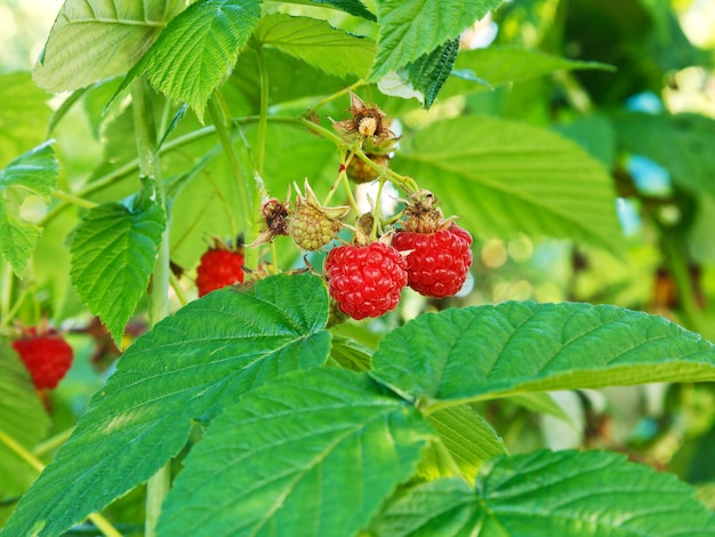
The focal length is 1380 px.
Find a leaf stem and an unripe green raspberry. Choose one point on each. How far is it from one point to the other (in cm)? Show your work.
Leaf stem: at (235, 173), depth: about 35.4 cm
Unripe green raspberry: at (312, 227), depth: about 34.5 cm
Offset in the image plane: about 2.5 cm
Depth offset = 35.4 - 34.5 = 0.9 cm
Straight-line distance = sqrt(offset in the image plane^2 + depth offset^2) = sqrt(2.5^2 + 0.9^2) = 2.7 cm
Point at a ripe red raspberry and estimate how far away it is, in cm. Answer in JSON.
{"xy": [366, 279], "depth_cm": 33.4}
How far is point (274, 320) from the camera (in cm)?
32.5
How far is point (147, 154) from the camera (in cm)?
36.8
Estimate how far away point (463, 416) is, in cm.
32.7
